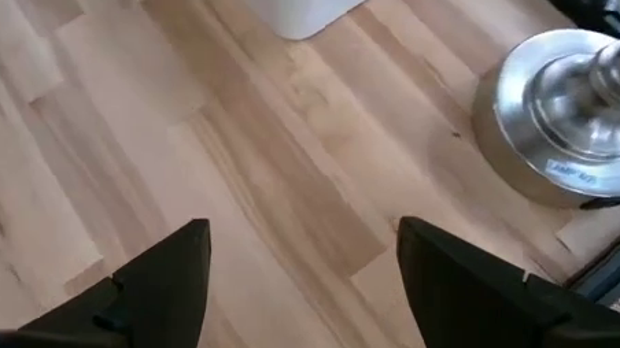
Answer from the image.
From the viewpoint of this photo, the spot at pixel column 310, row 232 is 12 inches away.
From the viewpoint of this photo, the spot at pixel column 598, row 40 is 13 inches away.
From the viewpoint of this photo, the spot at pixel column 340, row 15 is 14 inches away.
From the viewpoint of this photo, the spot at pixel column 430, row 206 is 13 inches away.
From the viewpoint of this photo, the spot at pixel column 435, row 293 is 4 inches away.
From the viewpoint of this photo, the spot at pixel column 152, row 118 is 13 inches away.
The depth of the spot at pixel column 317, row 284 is 12 inches.
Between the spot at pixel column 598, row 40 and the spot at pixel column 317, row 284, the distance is 10 inches.
